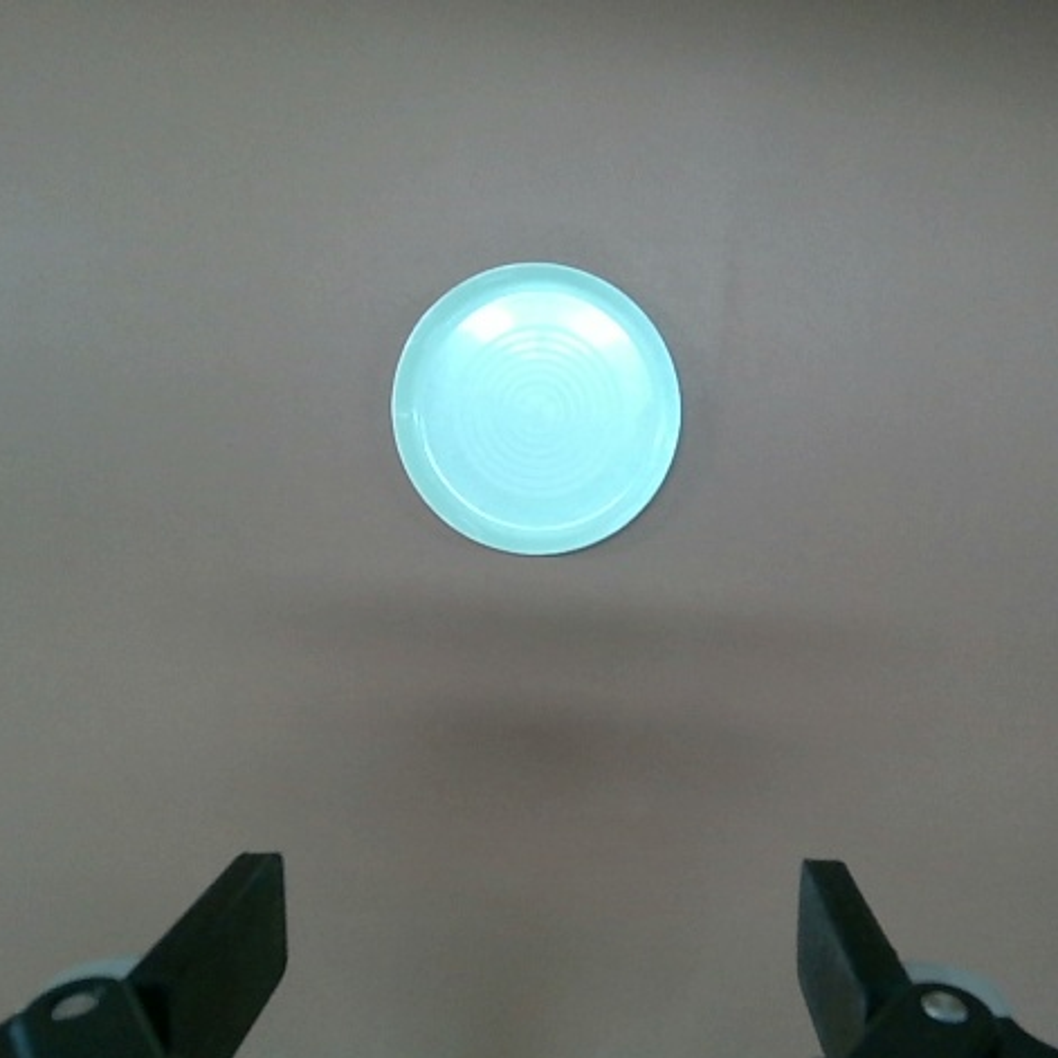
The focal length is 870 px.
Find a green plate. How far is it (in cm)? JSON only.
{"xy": [537, 405], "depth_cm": 57.4}
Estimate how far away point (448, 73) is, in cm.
54.8
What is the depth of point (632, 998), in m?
0.63
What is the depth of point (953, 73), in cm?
54.3
